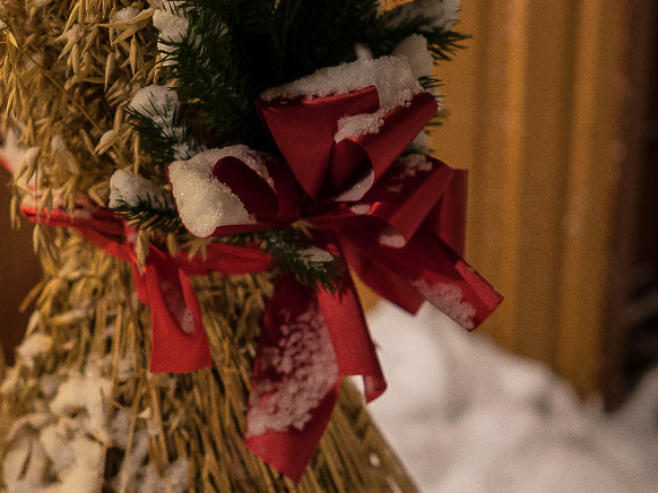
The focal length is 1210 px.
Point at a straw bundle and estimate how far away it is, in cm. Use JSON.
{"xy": [129, 465], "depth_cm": 69.4}
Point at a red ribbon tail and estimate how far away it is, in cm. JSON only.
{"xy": [305, 371], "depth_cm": 67.6}
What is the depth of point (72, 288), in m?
0.758
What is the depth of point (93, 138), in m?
0.676
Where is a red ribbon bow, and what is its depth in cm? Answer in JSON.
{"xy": [340, 219], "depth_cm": 64.6}
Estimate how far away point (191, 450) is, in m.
0.704
